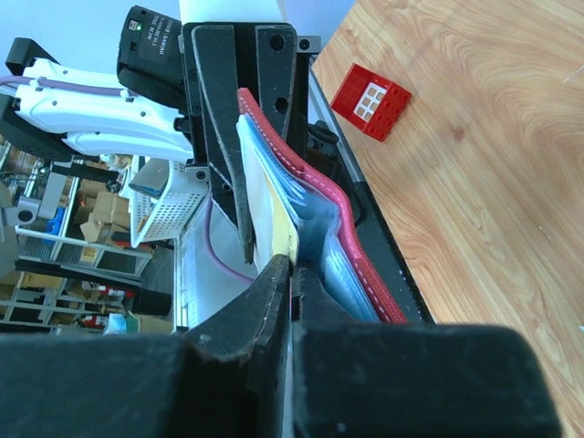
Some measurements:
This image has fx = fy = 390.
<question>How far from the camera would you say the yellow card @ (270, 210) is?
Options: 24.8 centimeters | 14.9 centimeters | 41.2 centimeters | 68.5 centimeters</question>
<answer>14.9 centimeters</answer>
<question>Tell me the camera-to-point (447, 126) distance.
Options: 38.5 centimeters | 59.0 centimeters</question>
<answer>38.5 centimeters</answer>
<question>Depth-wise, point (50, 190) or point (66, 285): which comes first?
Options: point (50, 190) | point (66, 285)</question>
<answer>point (50, 190)</answer>
